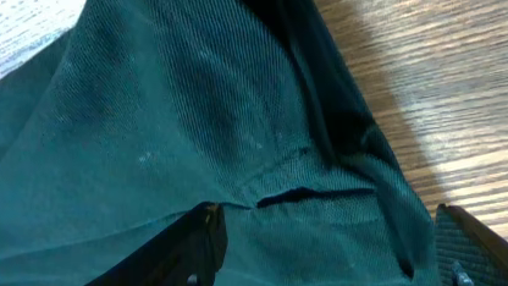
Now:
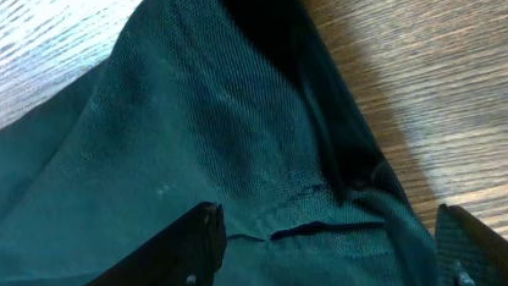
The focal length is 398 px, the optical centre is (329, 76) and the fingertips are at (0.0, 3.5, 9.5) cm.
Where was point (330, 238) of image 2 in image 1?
[318, 205]
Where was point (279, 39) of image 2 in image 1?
out of view
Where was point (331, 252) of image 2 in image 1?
[319, 219]
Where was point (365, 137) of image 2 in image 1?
[356, 102]
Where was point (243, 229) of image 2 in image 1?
[228, 196]
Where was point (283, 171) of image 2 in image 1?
[269, 134]
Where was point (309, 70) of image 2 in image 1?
[297, 29]
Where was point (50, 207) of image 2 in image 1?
[27, 175]
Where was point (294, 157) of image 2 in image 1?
[281, 119]
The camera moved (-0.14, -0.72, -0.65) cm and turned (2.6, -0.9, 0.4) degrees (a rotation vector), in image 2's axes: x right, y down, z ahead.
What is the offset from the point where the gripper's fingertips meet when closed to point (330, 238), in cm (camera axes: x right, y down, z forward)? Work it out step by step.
Same point in image 1: (318, 205)
Lens distortion: small
With the camera's turn undone = (318, 205) rotated by (-2.6, 0.9, -0.4) degrees = (325, 225)
Disparity in y = 225 − 238 = -13 px
Pixels from centre = 225 − 76 = 149 px
Depth = (focal length × move down − pixels from centre × move ahead) / disparity = (398 × (-0.72) − 149 × (-0.65)) / (-13) = (-286.56 − (-96.85)) / (-13) = -189.71 / (-13) = 14.6 cm
Right of the camera = (x − centre x) × depth / focal length = (330 − 329) × 14.6 / 398 = 0.0 cm
Down from the camera = (y − centre y) × depth / focal length = (238 − 76) × 14.6 / 398 = 5.9 cm
Offset = (right, down, depth) − fingertips = (0.0, 5.9, 14.6) − (0.0, 3.5, 9.5) = (0.0, 2.4, 5.1) cm
Between the fingers? no
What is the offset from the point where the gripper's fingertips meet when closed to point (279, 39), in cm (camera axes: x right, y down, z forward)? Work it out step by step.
Same point in image 1: out of view, so can't triangulate
Depth ≈ 11.8 cm
Right of the camera = (x − centre x) × depth / focal length = (279 − 329) × 11.8 / 398 = -1.5 cm
Down from the camera = (y − centre y) × depth / focal length = (39 − 76) × 11.8 / 398 = -1.1 cm
Offset = (right, down, depth) − fingertips = (-1.5, -1.1, 11.8) − (0.0, 3.5, 9.5) = (-1.5, -4.6, 2.3) cm
Between the fingers? no
